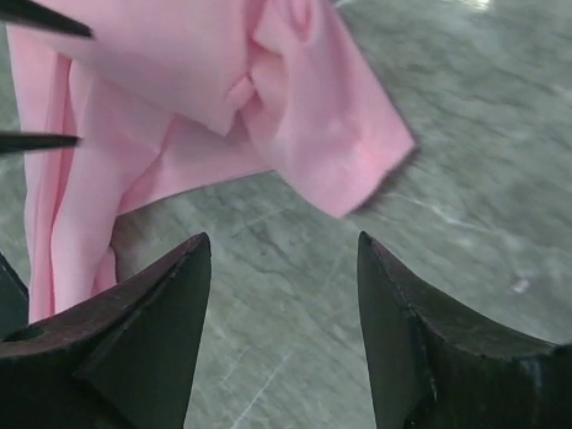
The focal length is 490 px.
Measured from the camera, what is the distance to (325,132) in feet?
0.725

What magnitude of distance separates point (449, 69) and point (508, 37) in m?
0.027

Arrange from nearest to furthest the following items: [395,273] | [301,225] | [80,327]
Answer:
[80,327]
[395,273]
[301,225]

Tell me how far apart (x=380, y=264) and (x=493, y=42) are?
0.136 meters

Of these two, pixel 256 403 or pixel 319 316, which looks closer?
pixel 319 316

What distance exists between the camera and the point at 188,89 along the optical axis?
258 millimetres

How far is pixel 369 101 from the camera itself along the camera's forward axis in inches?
8.77

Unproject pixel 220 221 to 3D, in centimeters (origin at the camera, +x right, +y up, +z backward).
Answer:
(-3.9, -0.4, -29.0)

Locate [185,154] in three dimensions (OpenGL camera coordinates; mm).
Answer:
(-61, 37, -292)

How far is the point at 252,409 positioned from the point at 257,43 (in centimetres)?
21.7

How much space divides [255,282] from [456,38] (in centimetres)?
16.9

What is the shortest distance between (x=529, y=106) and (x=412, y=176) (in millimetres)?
58

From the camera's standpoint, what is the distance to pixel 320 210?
25.5cm

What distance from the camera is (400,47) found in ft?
0.713

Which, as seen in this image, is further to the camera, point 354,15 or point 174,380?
point 354,15

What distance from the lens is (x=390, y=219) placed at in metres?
0.236

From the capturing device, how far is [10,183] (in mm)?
391

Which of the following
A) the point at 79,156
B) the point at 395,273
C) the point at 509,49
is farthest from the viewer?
the point at 79,156

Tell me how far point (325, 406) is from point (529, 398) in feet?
0.823

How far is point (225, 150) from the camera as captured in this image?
0.909 ft

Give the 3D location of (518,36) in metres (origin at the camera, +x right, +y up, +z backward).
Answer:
(0.096, 0.074, -0.193)

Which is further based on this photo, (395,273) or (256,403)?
(256,403)

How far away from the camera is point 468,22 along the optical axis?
201 millimetres
